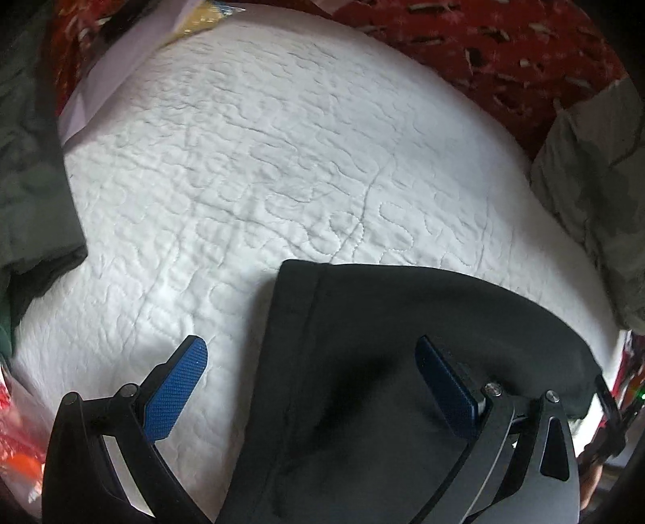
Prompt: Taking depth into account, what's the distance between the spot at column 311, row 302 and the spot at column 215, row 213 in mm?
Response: 76 millimeters

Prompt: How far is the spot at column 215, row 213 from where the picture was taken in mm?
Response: 137 millimeters

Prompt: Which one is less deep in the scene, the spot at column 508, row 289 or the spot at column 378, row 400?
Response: The spot at column 378, row 400

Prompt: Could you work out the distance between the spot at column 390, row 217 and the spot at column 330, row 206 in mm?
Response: 38 millimeters

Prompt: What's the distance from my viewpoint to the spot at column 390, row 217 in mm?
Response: 149 millimeters

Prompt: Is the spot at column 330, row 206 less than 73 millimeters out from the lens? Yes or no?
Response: No

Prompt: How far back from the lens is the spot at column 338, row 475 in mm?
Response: 104 millimeters

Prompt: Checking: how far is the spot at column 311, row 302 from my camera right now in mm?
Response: 132 millimeters

